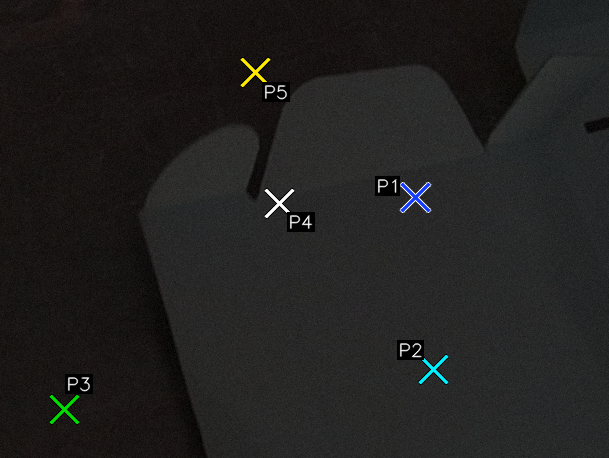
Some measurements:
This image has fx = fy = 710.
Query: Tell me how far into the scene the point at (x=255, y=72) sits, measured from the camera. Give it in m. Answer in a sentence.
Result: Along the camera's viewing axis, the point at (x=255, y=72) is 0.277 m out.
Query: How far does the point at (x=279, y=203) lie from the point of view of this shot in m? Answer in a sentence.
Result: The point at (x=279, y=203) has a depth from the camera of 0.244 m.
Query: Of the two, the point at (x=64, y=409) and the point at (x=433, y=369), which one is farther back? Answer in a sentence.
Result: Between the point at (x=433, y=369) and the point at (x=64, y=409), the one that lies farther from the camera is the point at (x=433, y=369).
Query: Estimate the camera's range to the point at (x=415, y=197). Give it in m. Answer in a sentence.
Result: From where the picture was taken, the point at (x=415, y=197) is about 0.267 m away.
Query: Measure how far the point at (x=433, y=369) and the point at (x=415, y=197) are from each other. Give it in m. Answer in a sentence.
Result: Going straight from the point at (x=433, y=369) to the point at (x=415, y=197) covers 0.063 m.
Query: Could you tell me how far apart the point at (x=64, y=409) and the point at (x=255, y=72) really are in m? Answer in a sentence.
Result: The straight-line distance between the point at (x=64, y=409) and the point at (x=255, y=72) is 0.146 m.
